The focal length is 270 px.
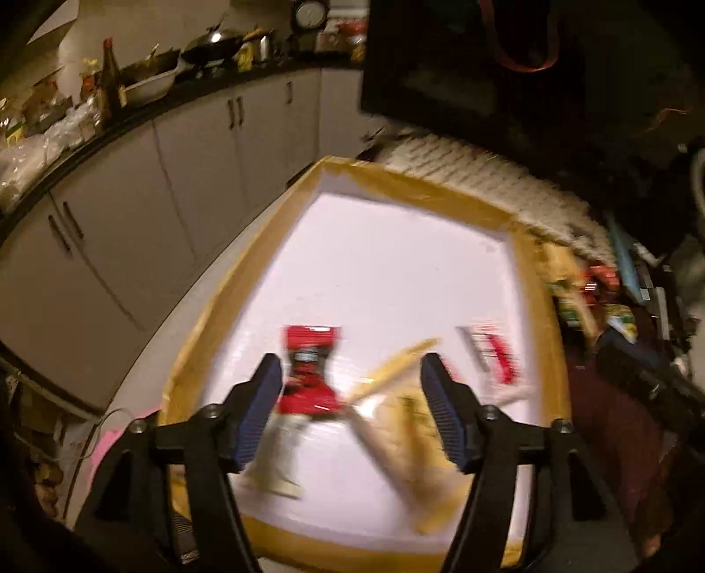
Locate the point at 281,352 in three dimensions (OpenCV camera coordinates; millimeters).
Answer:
(-45, 40, 172)

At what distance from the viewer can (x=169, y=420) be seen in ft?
0.332

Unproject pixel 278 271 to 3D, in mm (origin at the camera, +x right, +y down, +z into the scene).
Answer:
(-57, -16, 212)

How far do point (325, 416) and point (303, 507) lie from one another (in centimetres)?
5.9

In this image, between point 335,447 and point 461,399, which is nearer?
point 461,399

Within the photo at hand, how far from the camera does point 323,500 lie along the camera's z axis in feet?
0.384

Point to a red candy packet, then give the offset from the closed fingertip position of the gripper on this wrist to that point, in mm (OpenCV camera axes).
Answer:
(311, 370), offset (-22, 10, 19)

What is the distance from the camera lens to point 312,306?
19.7 centimetres

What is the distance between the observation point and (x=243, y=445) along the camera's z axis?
0.068 m

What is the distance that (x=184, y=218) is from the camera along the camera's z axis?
2.765 feet

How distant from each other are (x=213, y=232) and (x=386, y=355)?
1.087 m

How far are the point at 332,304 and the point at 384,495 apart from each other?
136 millimetres

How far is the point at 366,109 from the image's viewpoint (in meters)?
0.364

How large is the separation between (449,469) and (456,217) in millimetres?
250

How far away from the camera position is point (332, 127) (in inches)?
56.85

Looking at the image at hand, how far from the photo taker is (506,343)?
188mm

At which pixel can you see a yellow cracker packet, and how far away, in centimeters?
(397,397), 14.1 centimeters

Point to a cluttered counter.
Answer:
(132,88)

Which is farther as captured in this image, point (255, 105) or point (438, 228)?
point (255, 105)

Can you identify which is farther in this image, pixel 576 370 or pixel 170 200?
pixel 170 200
